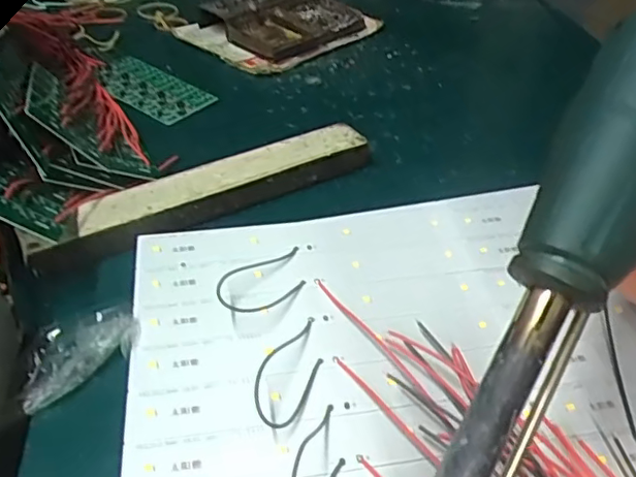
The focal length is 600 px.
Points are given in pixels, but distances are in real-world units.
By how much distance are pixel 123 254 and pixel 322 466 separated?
0.155 meters

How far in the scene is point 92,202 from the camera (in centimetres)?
31.1

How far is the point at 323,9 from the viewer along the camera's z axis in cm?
55.4

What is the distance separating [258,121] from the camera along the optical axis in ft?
1.367

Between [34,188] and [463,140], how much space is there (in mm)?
267

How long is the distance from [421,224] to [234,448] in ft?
0.517

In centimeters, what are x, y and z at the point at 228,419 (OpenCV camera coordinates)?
(-3.5, 7.0, 23.2)

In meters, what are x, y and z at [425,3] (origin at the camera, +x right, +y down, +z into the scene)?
(0.107, -0.233, 0.596)

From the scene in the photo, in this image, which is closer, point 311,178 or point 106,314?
point 106,314

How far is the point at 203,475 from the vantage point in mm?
214

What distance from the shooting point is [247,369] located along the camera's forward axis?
249mm

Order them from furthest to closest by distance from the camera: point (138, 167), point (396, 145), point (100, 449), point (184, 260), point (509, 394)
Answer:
point (396, 145), point (138, 167), point (184, 260), point (100, 449), point (509, 394)

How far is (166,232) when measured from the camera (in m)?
0.310

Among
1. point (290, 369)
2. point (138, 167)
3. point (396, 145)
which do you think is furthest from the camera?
point (396, 145)

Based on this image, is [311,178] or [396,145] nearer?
[311,178]

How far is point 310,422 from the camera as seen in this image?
0.232 m

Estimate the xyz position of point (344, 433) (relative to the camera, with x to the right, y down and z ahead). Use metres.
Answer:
(0.010, 0.074, 0.229)

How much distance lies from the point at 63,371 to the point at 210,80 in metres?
0.276

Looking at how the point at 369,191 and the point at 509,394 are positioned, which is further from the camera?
the point at 369,191

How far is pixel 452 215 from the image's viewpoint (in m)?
0.330

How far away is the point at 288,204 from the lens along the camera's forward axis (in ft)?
1.116

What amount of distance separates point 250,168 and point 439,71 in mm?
229

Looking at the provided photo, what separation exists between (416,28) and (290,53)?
136 mm
